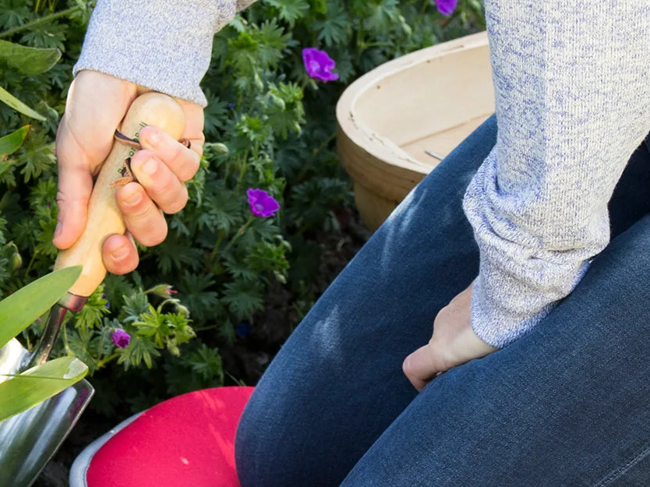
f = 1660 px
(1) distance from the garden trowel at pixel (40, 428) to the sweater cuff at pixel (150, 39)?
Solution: approximately 27.0 cm
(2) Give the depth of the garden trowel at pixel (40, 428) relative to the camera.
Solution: approximately 108.7 cm
